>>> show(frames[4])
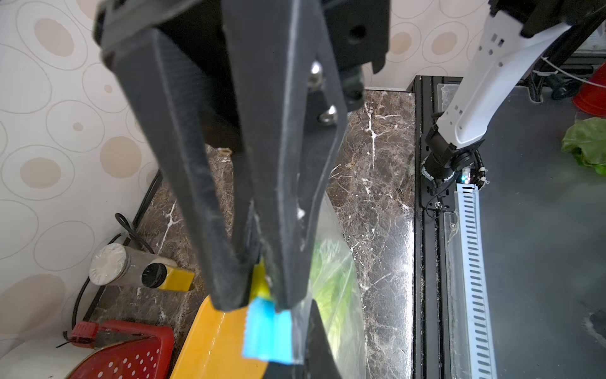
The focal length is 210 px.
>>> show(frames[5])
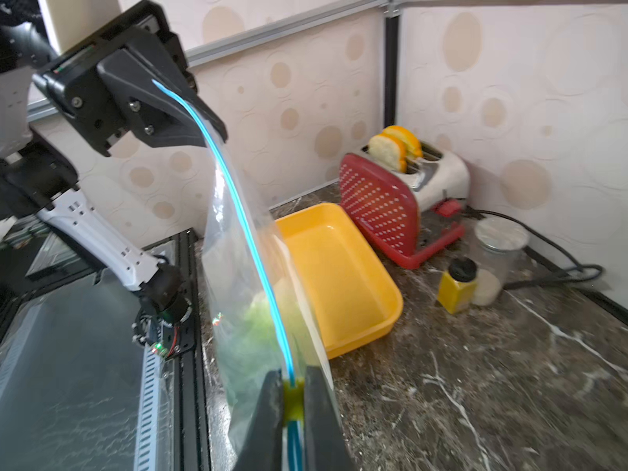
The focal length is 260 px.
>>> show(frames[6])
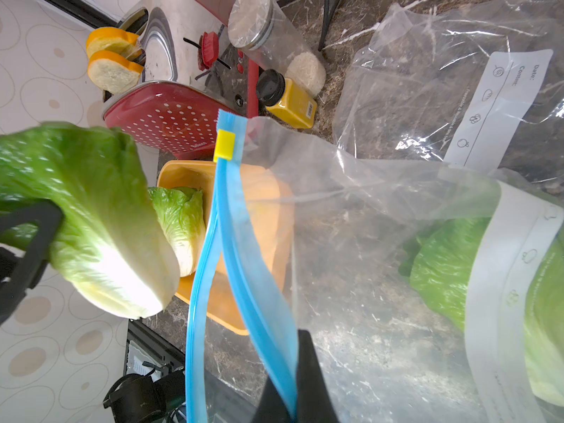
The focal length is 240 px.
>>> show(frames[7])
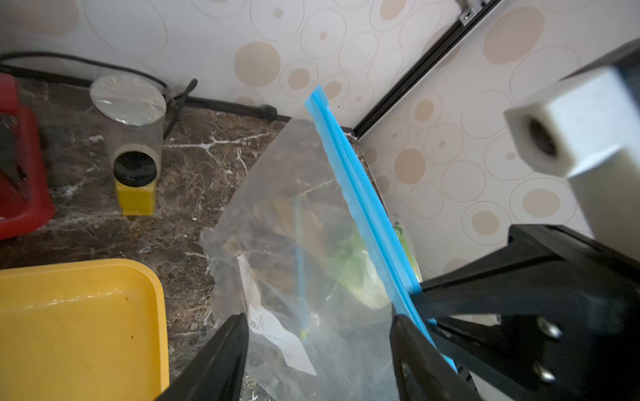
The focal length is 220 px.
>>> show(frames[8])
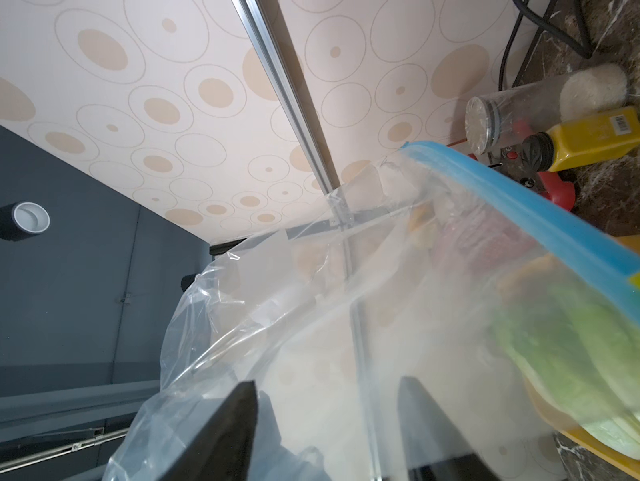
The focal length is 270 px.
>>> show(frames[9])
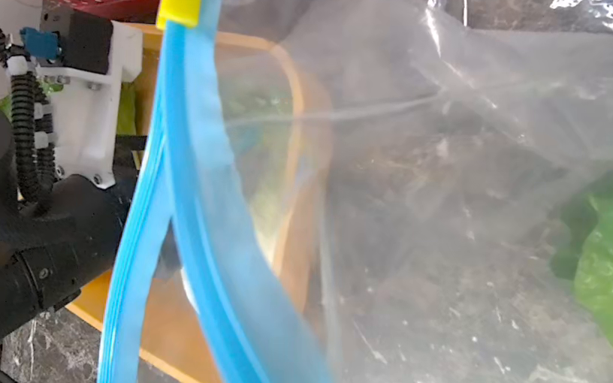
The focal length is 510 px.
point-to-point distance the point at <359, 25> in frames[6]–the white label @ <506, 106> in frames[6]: 9.3 inches.
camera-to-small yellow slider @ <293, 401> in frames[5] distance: 3.3 inches.
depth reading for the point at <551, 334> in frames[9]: 12.3 inches.
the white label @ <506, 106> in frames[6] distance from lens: 9.8 inches.
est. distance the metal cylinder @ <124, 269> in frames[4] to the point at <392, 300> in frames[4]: 20.0 inches.
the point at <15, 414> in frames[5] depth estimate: 19.8 inches.
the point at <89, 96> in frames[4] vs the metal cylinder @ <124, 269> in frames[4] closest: The metal cylinder @ <124, 269> in frames[4].
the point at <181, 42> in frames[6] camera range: 13.8 inches.
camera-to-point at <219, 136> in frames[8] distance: 23.0 inches.
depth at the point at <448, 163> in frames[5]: 21.2 inches.
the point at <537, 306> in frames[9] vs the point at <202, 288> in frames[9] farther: The point at <537, 306> in frames[9].
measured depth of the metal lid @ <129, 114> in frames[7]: 10.0 inches.
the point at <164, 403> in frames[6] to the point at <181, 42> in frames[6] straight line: 23.9 inches.
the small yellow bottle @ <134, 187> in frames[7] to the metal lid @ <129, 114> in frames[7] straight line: 3.3 inches.
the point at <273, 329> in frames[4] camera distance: 2.5 inches.
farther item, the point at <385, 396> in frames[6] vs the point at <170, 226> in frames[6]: The point at <170, 226> in frames[6].
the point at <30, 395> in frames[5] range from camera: 20.8 inches.
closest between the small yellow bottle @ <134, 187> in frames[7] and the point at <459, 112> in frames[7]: The small yellow bottle @ <134, 187> in frames[7].
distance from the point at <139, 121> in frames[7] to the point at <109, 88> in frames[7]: 1.8 inches.
